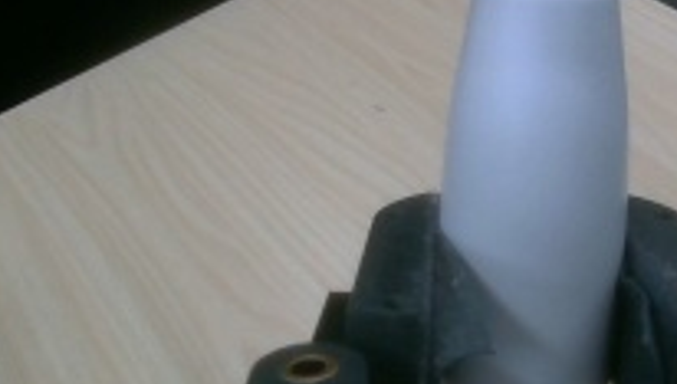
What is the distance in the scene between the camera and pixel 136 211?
0.437 meters

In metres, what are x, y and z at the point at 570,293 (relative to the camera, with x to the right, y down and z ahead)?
(0.028, 0.012, 0.083)

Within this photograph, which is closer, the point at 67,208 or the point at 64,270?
the point at 64,270

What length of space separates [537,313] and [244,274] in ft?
1.032

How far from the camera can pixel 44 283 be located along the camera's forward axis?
16.41 inches

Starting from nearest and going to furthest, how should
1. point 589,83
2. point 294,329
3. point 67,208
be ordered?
point 589,83, point 294,329, point 67,208

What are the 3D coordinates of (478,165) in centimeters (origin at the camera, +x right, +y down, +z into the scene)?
(1.7, -0.3, 8.4)

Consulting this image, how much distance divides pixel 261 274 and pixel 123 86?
20.4 cm

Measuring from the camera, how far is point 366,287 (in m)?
0.078

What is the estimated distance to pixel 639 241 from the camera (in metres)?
0.084

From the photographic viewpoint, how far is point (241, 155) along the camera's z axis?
447 millimetres

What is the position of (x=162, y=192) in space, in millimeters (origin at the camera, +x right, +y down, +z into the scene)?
(-101, 0, 443)

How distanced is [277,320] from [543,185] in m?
0.297

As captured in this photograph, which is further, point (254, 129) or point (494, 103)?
point (254, 129)

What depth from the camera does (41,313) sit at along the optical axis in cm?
40.3

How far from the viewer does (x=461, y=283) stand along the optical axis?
0.286 ft

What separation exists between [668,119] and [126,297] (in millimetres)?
315

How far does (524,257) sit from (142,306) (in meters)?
0.335

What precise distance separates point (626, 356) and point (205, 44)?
1.577 ft

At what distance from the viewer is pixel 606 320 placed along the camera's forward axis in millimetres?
86

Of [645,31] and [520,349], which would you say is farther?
[645,31]

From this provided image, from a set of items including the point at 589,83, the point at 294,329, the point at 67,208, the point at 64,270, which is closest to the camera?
the point at 589,83

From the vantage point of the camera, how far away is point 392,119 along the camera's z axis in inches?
17.29
